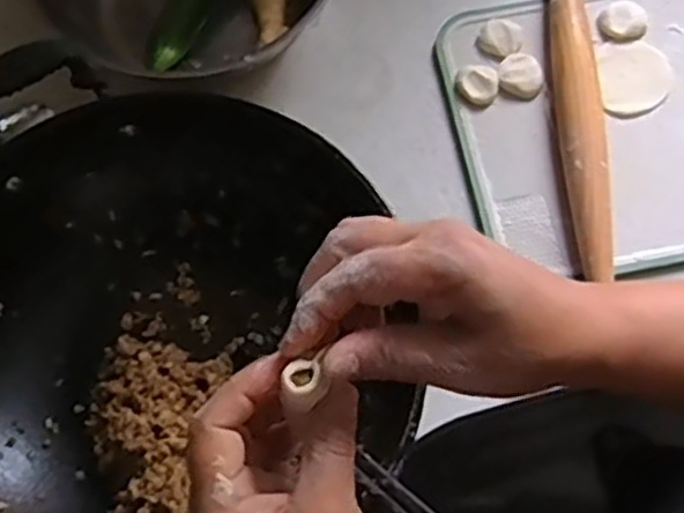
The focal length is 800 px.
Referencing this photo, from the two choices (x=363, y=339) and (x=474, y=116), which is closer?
(x=363, y=339)

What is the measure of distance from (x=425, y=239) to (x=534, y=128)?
374 mm

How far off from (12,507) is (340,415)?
32.2 centimetres

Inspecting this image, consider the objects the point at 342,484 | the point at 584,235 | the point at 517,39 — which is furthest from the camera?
the point at 517,39

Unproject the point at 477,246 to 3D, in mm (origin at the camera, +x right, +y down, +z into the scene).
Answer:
(54, -4, 315)

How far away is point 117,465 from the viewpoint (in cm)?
55.6

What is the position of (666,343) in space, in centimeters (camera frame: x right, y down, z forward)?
(13.3, 3.6, 32.5)

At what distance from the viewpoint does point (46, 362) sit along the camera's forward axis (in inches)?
23.96

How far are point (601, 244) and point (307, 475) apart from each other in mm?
361

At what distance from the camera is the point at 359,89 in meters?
0.693

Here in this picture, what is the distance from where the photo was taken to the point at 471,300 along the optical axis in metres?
0.309

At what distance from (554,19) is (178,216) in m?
0.352

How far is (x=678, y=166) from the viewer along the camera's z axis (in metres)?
0.640

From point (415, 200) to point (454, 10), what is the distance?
19.3 centimetres

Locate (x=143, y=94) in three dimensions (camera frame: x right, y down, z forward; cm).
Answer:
(-14.3, -11.8, 58.3)

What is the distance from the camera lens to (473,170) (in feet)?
2.130

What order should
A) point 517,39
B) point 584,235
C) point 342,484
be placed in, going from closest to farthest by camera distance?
point 342,484 < point 584,235 < point 517,39

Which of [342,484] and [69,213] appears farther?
[69,213]

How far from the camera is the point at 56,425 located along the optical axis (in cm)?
59.2

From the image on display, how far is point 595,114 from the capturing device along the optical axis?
2.036 ft

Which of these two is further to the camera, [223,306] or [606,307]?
[223,306]

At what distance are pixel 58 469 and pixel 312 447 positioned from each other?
323mm

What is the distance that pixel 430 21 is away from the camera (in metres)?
0.708
